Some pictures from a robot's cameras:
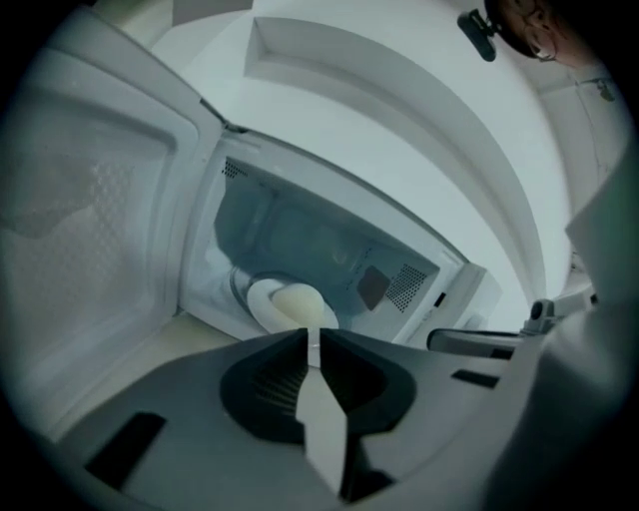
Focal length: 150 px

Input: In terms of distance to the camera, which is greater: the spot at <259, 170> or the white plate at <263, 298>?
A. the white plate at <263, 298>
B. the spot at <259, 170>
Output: A
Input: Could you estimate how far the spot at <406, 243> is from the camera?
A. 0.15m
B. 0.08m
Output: A
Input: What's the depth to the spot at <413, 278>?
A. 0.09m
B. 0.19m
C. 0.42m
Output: B
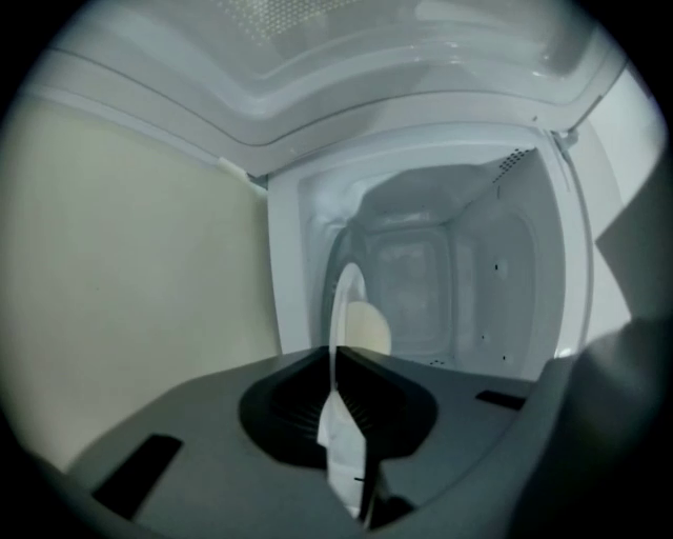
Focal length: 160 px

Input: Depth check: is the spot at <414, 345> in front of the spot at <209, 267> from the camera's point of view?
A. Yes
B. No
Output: B
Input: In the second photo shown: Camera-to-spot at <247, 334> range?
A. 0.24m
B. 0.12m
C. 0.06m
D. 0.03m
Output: B
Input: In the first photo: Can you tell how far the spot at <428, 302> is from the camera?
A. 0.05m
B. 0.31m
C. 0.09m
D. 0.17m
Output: D
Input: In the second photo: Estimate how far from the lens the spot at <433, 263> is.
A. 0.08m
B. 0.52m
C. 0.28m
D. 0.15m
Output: C
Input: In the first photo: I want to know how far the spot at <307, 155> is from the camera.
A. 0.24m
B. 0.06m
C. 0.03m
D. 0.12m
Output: D
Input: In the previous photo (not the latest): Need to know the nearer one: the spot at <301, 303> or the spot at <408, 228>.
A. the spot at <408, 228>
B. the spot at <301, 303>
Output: A
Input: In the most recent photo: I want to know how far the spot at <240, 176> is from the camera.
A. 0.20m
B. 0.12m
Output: B
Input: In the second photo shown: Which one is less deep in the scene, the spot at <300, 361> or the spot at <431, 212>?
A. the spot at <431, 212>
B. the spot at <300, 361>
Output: B
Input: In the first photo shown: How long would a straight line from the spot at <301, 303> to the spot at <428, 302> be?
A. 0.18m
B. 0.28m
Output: A
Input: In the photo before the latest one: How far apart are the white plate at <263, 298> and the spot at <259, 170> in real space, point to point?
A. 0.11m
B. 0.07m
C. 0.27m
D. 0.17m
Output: D
